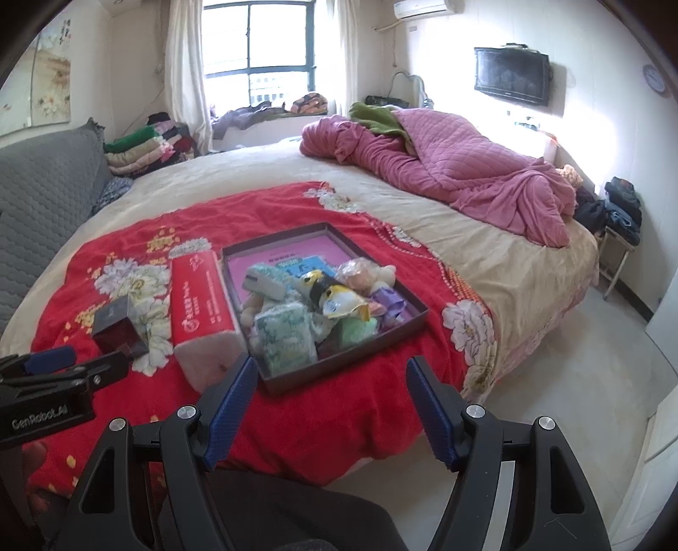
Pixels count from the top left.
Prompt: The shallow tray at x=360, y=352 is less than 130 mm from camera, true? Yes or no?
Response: No.

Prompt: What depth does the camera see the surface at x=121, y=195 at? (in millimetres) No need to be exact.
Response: 1038 mm.

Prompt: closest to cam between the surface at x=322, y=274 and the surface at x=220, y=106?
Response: The surface at x=322, y=274.

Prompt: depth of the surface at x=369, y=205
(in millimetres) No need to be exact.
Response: 703 mm.

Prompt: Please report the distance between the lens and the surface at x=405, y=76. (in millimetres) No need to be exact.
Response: 2466 mm.

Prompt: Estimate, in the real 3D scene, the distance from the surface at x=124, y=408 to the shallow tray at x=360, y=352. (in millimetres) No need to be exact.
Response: 319 mm.

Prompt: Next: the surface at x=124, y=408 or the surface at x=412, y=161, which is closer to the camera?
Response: The surface at x=124, y=408.

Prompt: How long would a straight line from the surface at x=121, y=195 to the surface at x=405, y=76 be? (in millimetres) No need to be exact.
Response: 3395 mm.

